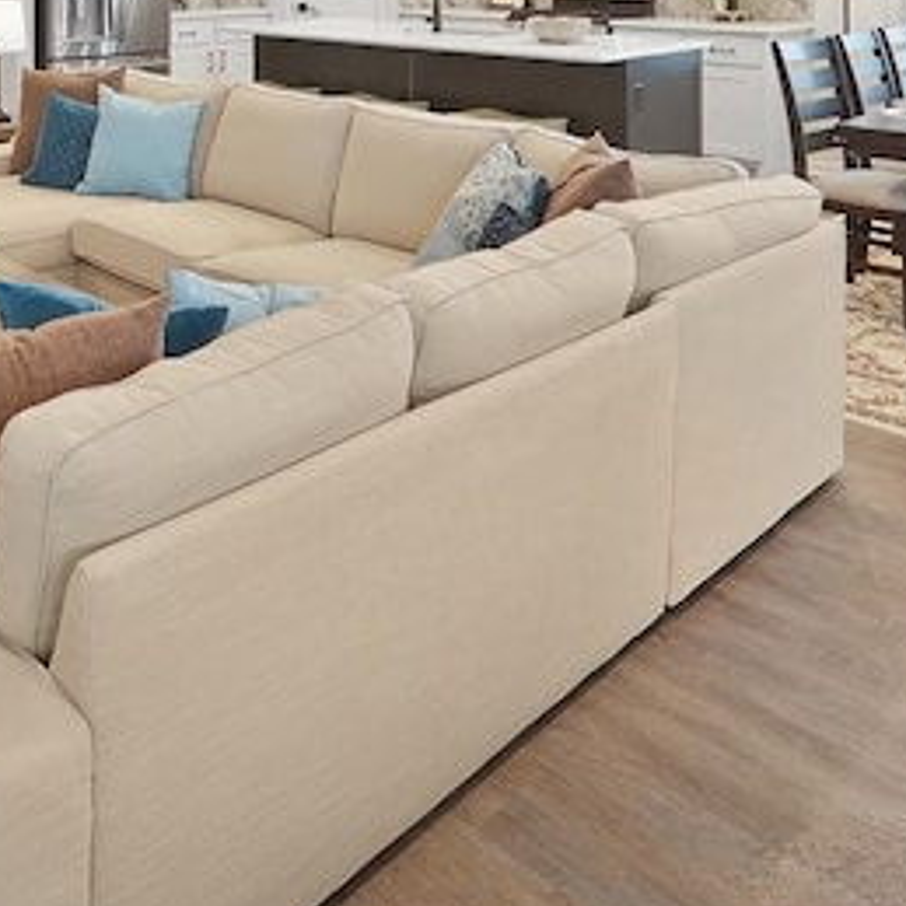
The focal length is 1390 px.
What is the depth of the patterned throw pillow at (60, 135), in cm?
509.0
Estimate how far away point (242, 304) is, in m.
2.266
